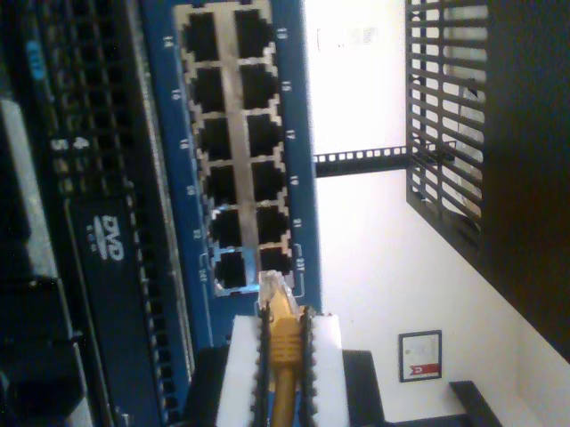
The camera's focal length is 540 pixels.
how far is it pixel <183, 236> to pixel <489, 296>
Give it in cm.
About 297 cm apart.
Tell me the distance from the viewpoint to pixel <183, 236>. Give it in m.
Its depth is about 0.16 m.
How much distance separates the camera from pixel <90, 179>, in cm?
14 cm.
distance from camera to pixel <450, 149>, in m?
0.46 m.
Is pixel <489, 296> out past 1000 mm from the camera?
yes
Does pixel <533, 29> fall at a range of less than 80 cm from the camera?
yes
